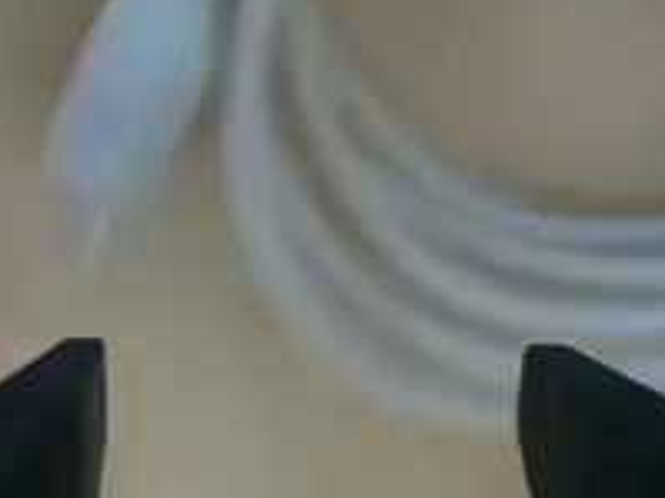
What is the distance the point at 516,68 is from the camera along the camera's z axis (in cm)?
18.1

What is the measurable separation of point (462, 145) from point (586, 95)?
0.02 m

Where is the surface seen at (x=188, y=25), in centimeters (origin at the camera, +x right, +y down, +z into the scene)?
(-2.2, -3.4, 16.3)

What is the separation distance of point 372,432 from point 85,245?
66 mm

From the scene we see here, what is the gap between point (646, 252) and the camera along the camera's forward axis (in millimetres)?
203

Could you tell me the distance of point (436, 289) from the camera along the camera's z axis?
0.638ft

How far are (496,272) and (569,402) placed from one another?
0.333 ft

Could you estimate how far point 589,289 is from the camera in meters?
0.20

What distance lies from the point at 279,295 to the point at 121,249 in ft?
0.09

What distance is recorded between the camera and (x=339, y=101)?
0.18m

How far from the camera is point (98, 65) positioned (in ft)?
0.53

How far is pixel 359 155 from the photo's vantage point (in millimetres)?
181

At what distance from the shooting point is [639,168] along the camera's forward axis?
0.19m

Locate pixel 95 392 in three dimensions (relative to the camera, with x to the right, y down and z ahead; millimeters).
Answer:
(-21, 13, 96)

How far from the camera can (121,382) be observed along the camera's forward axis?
18.8 cm

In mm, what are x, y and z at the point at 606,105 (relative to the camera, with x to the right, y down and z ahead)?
(45, -24, 187)
